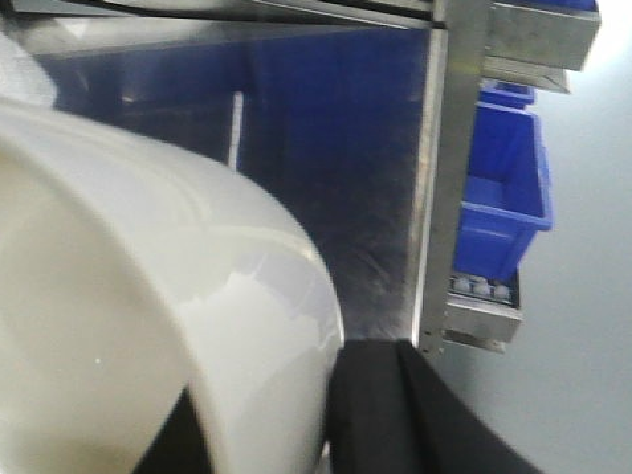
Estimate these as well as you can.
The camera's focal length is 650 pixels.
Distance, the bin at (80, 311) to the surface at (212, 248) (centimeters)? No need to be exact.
9 cm
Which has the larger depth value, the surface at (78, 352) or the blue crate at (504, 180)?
the blue crate at (504, 180)
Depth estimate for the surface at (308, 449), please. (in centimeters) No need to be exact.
10 cm
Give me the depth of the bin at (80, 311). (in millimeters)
165 mm
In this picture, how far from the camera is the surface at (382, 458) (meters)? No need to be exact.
0.09 m
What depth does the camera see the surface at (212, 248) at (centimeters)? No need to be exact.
9 cm
